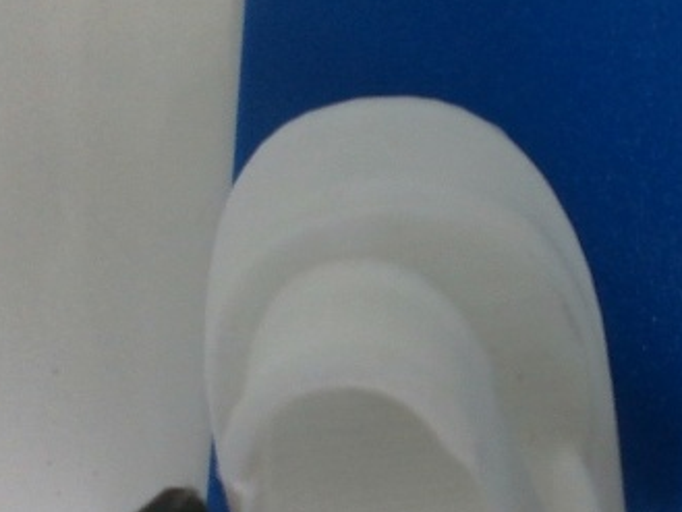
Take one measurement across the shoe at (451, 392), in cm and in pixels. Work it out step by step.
Physical size ≈ 5.8 cm
Edge pixels: (208, 392), (610, 392)
Size in the image = 610 − 208 = 402 px
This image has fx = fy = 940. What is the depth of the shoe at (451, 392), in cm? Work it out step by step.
Distance from the camera = focal length × physical size ÷ size in the image = 940 × 5.8 ÷ 402 = 13.6 cm
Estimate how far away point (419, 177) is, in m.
0.126
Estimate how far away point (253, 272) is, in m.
0.129
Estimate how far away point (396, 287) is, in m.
0.125
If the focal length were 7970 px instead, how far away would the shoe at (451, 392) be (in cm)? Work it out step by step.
Distance from the camera = focal length × physical size ÷ size in the image = 7970 × 5.8 ÷ 402 = 115.0 cm
